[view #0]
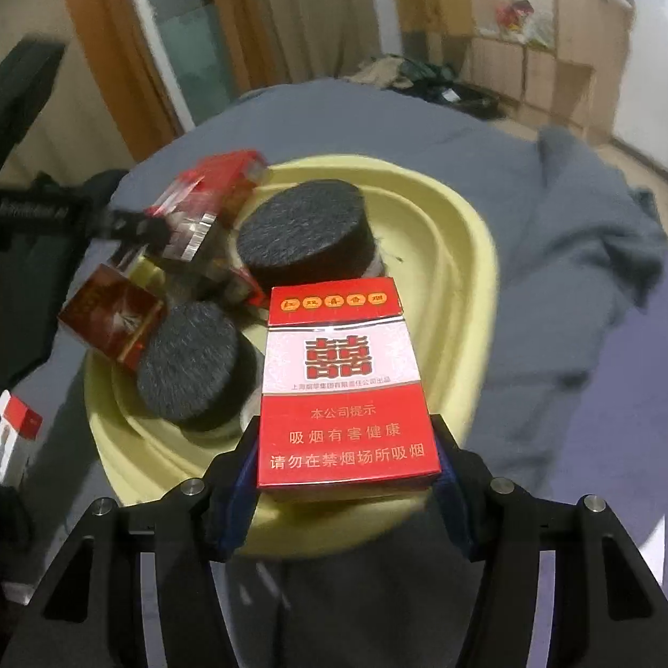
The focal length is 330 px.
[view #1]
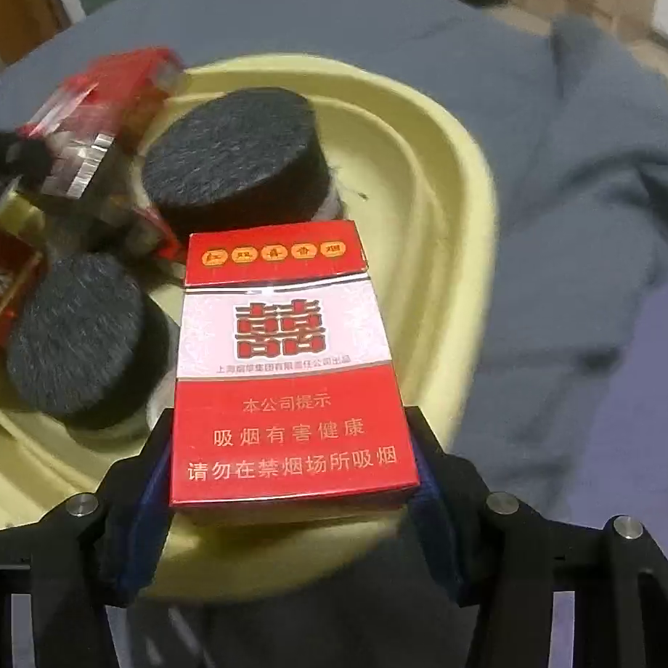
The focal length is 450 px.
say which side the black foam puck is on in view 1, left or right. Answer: left
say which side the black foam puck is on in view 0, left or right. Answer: left
